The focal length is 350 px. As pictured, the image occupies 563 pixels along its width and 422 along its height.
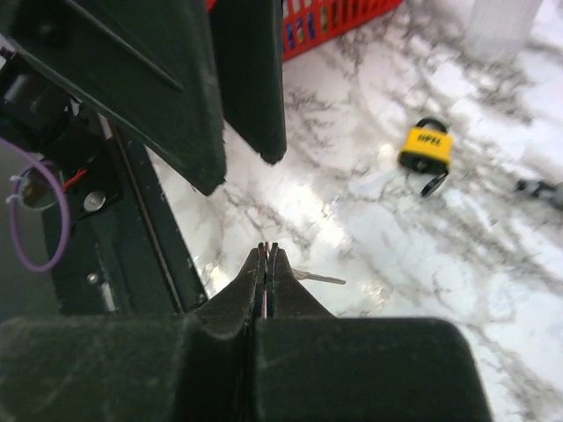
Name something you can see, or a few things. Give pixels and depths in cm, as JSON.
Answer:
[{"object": "blade", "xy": [319, 280], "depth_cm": 33.5}, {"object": "yellow padlock", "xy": [425, 148], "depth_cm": 33.6}]

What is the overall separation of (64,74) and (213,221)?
0.934 feet

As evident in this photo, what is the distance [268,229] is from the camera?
37.0 cm

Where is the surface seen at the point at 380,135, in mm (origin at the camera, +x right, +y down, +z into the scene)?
(109, -87, 388)

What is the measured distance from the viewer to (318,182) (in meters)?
0.381

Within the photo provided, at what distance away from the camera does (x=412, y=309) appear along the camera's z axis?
305 mm

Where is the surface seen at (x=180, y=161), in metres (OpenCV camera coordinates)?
(-0.036, -0.018, 0.119)

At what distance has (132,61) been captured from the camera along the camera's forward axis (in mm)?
111

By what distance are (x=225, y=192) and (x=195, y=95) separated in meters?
0.297

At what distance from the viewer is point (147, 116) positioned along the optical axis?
0.117 meters

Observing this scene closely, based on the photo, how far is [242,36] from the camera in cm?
16.8

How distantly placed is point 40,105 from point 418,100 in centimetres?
41.7

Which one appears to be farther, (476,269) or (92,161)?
(92,161)

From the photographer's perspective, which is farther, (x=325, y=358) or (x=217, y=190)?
(x=217, y=190)

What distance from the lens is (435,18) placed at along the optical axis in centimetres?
44.4

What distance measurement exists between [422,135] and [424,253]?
11.8 centimetres

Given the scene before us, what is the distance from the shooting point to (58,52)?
0.113 metres

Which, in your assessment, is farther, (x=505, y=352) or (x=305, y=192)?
(x=305, y=192)
